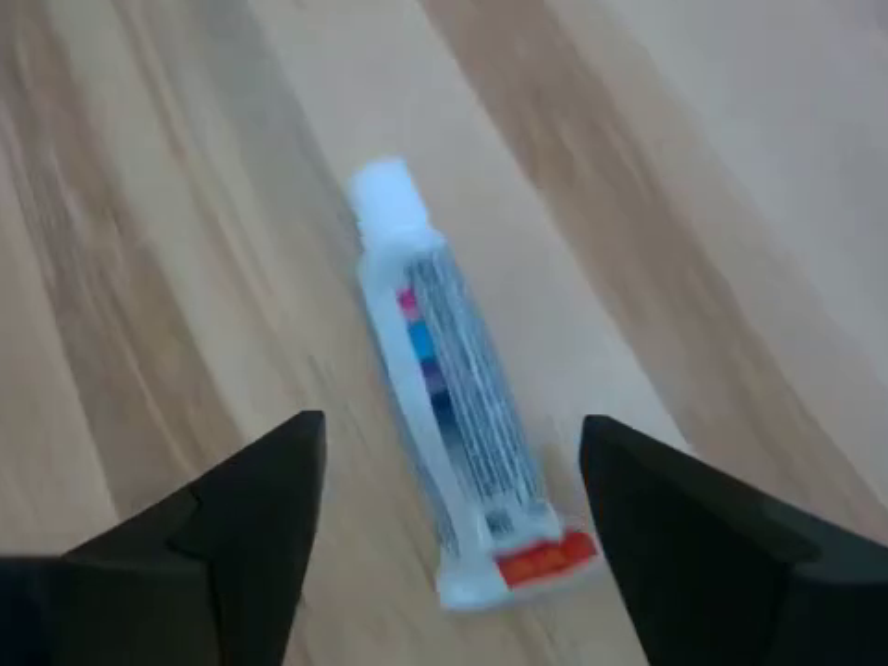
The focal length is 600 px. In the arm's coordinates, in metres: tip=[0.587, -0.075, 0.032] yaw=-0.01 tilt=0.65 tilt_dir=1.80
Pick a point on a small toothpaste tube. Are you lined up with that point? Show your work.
Small toothpaste tube: at (517, 552)
Spot straight below the gripper: (460, 446)
Gap right in the picture ≈ 0.011 m
Gap up in the picture ≈ -0.021 m
Picture right, in the arm's axes = (cos(yaw), sin(yaw)) = (cos(-0.01), sin(-0.01)) = (1.000, -0.010)
Picture up, in the arm's axes = (-sin(yaw), cos(yaw)) = (0.010, 1.000)
Move = gap right * picture right + gap up * picture up = 0.011 * (1.000, -0.010) + (-0.021) * (0.010, 1.000) = (0.011, -0.021) m
Goal = tip + move = (0.587, -0.075) + (0.011, -0.021) = (0.598, -0.096) m
Distance to move = sqrt(0.011^2 + (-0.021)^2) = 0.024 m
Lined up (within 0.02 m)? 0.024 >= 0.02, so no
